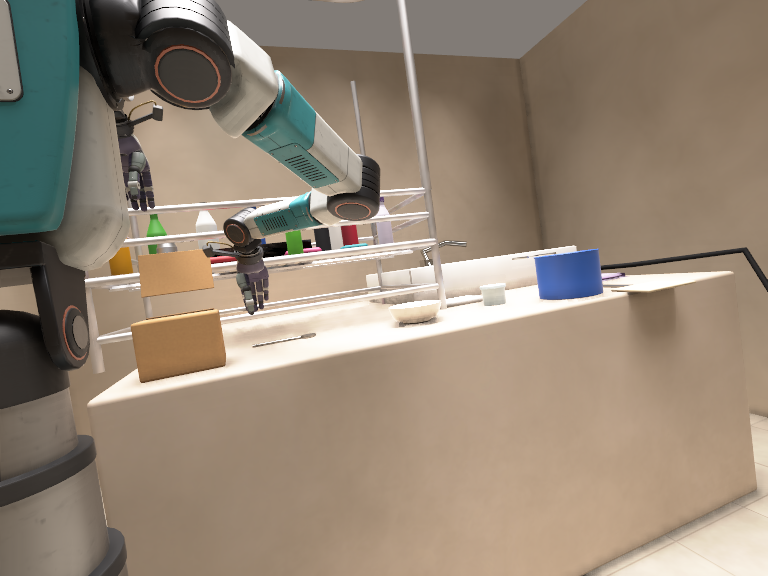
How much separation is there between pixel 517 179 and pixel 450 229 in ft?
2.167

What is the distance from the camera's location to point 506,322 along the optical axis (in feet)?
3.176

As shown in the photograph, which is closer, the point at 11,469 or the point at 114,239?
the point at 11,469

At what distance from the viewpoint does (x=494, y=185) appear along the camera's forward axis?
2.748 meters

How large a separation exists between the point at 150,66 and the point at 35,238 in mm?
203

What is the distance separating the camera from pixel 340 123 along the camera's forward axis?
94.34 inches

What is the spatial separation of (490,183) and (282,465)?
2418 mm

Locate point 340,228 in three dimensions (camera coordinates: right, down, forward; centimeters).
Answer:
(-18.2, -24.9, 164.9)

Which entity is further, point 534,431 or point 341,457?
point 534,431

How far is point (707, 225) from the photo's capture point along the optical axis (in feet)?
6.064

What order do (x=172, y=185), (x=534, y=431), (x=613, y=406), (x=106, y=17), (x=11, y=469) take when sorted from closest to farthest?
(x=11, y=469), (x=106, y=17), (x=534, y=431), (x=613, y=406), (x=172, y=185)

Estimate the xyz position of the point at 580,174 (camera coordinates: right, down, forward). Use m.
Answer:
(1.236, -0.714, 2.478)

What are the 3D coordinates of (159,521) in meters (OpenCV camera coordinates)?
(-0.411, 0.427, 0.721)

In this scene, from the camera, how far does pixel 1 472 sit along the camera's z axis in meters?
0.315

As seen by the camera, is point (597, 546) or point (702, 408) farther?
point (702, 408)

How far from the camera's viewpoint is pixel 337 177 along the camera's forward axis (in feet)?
2.069

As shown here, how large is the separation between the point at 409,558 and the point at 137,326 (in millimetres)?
764

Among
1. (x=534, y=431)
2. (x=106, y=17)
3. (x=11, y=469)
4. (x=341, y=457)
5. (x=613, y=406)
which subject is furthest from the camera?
(x=613, y=406)

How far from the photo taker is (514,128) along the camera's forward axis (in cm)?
280.6

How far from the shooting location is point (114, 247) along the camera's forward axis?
41.2 cm

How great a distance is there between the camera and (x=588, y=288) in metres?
1.103

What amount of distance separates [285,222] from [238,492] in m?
0.542

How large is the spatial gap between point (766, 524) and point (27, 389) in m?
1.716
